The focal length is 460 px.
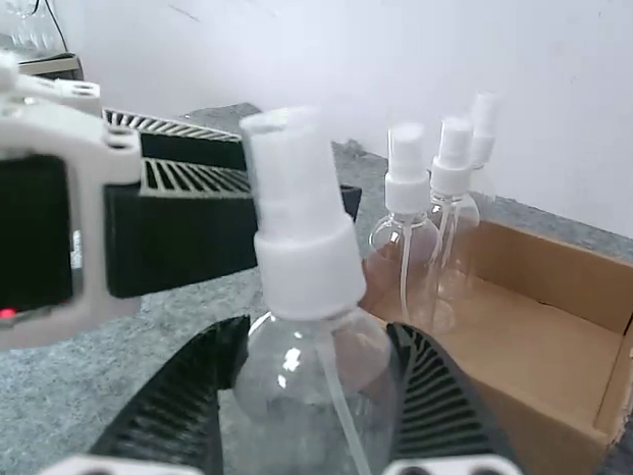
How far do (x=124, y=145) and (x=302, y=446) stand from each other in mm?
76

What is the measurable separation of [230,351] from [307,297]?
0.096 feet

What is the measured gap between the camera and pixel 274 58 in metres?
0.642

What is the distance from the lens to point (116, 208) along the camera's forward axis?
8.9 centimetres

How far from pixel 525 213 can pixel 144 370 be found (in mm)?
366

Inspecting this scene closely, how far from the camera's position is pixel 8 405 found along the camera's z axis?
26.3cm

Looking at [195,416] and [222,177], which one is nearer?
[195,416]

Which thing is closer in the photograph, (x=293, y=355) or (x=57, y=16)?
(x=293, y=355)

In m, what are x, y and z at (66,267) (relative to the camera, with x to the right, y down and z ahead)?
(-0.050, 0.006, 0.094)

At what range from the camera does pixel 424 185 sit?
0.221 meters

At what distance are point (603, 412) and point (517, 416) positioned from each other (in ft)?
0.220

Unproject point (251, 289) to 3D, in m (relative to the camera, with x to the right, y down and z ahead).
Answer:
(-0.049, 0.039, 0.347)

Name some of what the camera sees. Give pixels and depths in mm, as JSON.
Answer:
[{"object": "bottle", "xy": [301, 373], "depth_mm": 103}]

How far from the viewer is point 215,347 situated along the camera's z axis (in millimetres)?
110

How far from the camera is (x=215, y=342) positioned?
0.365ft

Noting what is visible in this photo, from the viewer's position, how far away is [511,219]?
0.437 metres

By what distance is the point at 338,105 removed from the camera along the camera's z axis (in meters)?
0.592

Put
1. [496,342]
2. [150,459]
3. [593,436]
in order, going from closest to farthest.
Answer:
1. [150,459]
2. [593,436]
3. [496,342]
